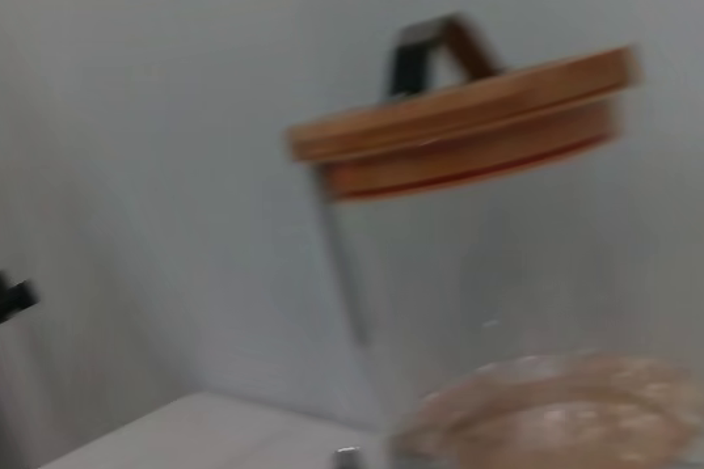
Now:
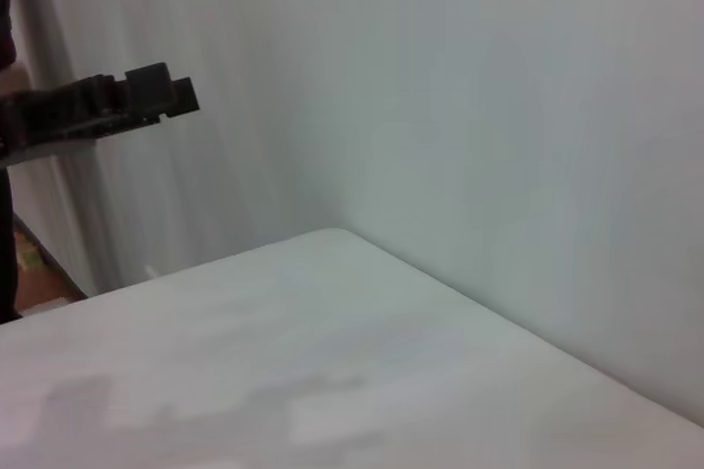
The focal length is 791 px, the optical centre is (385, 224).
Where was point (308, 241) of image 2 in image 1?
[176, 407]
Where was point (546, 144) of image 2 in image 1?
[325, 272]
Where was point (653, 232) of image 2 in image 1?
[406, 315]
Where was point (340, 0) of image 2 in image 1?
[163, 202]
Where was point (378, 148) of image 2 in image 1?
[216, 310]
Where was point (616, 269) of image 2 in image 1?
[394, 351]
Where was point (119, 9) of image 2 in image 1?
out of view
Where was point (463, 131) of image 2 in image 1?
[271, 278]
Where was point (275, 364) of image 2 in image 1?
out of view
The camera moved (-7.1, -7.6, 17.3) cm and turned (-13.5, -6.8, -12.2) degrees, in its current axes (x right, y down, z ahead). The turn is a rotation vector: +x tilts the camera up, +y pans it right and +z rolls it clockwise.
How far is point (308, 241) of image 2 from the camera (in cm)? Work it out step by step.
Match in image 1: (176, 407)
Lens distortion: small
Corrected for the turn = (176, 407) rotated by (13.5, 6.8, 12.2) degrees = (264, 180)
Disparity in y = 180 − 241 = -61 px
Pixels from centre = 180 − 224 = -44 px
Depth = (focal length × move down − pixels from centre × move ahead) / disparity = (791 × (-7.6) − (-44) × 17.3) / (-61) = (-6011.6 − (-761.2)) / (-61) = -5250.4 / (-61) = 86.1 cm
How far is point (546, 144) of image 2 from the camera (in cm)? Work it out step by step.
Match in image 1: (325, 272)
Lens distortion: small
Corrected for the turn = (325, 272) rotated by (13.5, 6.8, 12.2) degrees = (430, 81)
Disparity in x = 430 − 546 = -116 px
Pixels from centre = 430 − 385 = 45 px
Depth = (focal length × move right − pixels from centre × move ahead) / disparity = (791 × (-7.1) − 45 × 17.3) / (-116) = (-5616.1 − 778.5) / (-116) = -6394.6 / (-116) = 55.1 cm
